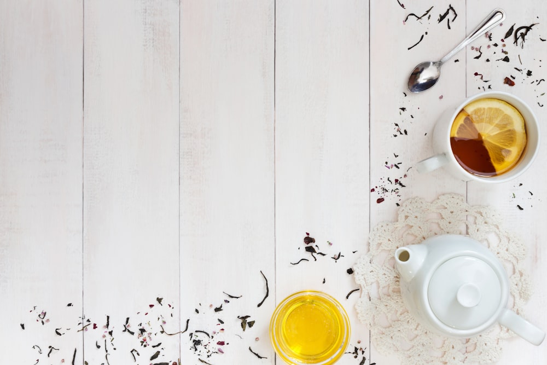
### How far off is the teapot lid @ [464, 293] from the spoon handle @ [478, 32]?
10.9 inches.

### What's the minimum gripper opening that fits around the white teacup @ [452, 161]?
3.4 inches.

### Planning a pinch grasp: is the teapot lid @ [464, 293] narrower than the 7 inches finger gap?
Yes.

